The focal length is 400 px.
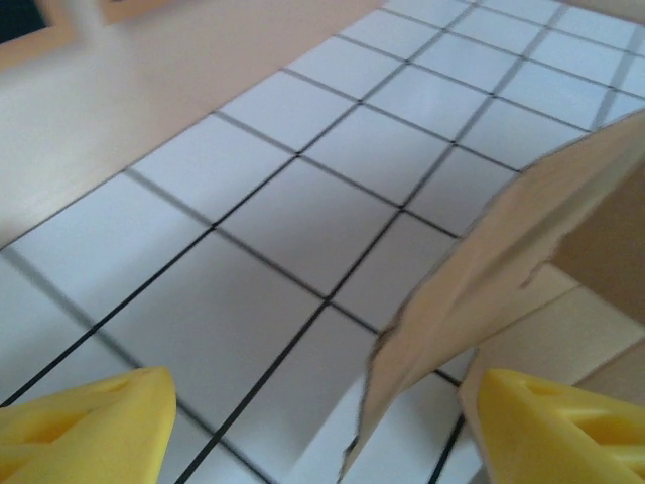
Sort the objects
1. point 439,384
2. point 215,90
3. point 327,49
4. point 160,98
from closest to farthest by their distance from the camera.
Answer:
point 439,384, point 160,98, point 215,90, point 327,49

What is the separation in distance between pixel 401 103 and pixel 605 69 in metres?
0.261

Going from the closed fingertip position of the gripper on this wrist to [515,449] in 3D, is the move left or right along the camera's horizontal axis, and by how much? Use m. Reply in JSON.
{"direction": "right", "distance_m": 0.037}

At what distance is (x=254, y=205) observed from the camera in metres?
0.301

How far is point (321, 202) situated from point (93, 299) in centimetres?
16.9

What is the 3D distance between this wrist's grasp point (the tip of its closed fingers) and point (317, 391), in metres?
0.135

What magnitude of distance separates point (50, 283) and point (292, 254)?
0.156 meters

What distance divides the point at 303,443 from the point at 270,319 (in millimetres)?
73

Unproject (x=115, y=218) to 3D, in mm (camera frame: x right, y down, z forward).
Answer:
(-149, -19, 288)

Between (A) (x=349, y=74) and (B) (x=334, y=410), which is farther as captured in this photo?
(A) (x=349, y=74)

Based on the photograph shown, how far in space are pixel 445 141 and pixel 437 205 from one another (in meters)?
0.081

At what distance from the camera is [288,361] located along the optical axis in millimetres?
229

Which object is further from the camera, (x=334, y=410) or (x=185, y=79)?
(x=185, y=79)

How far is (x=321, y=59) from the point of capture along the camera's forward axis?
43.5 centimetres

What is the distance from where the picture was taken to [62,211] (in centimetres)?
28.9

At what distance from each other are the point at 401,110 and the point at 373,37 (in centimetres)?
14.6

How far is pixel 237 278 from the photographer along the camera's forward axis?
262 millimetres

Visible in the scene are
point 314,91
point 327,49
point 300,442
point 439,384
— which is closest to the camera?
point 300,442

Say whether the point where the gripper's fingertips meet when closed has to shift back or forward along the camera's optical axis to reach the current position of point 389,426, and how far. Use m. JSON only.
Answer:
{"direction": "forward", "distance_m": 0.116}

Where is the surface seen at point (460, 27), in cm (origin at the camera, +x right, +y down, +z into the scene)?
(17.6, -27.3, 49.9)

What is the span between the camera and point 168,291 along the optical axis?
0.832ft

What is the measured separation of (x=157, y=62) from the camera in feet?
0.971

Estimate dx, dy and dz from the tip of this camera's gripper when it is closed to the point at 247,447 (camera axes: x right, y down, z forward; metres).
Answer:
(-0.039, 0.069, 0.108)

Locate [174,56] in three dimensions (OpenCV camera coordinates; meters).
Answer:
(-0.113, -0.145, 0.306)

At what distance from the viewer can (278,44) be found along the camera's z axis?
1.304 feet

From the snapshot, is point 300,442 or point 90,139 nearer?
point 300,442

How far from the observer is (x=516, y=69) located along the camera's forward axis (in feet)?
1.455
